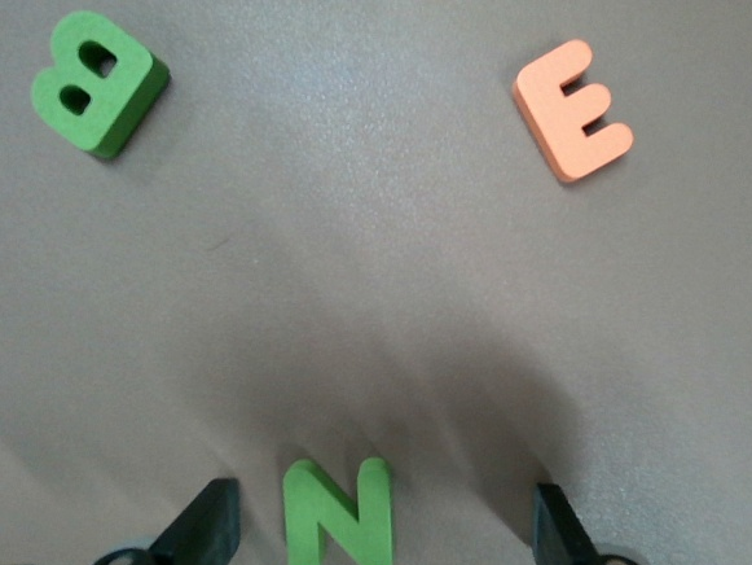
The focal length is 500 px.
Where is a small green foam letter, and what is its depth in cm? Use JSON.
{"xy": [317, 506], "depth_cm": 13.9}
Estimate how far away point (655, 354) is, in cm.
14.1
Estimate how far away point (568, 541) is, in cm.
11.7
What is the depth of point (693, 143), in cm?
13.5
